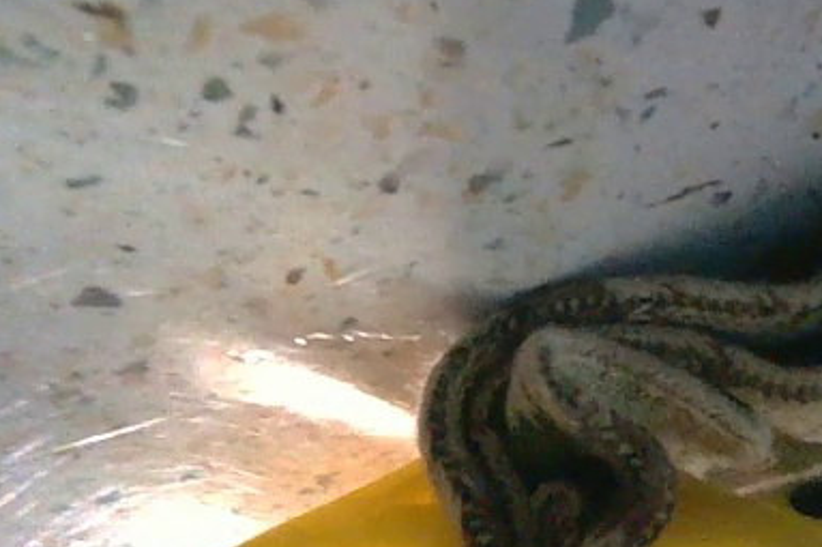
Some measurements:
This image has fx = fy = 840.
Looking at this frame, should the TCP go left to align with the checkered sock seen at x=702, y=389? Nope.
